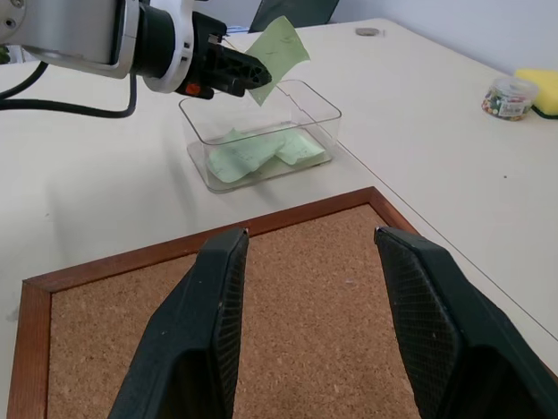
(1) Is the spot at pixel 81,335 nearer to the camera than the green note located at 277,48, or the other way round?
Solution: That would be the spot at pixel 81,335.
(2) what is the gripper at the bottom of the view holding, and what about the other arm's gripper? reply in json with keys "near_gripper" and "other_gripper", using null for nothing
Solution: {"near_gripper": null, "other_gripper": "pale green note"}
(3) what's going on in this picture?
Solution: a robot arm holds a pale green note over a clear bin with more notes in it, while the camera's own open gripper jaws are in front of a framed cork board on a white table.
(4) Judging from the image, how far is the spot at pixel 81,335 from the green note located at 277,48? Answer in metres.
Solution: Approximately 0.289 meters.
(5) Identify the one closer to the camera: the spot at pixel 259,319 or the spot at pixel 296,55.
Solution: Closer: the spot at pixel 259,319
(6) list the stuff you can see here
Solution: a robot arm, pale green paper notes, a clear plastic bin, a wood-framed cork board, a small clear tub of colourful bits, something yellow, a small grey object, a white table and two dark gripper jaws.
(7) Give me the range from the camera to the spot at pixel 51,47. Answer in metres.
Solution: That's 0.211 meters.
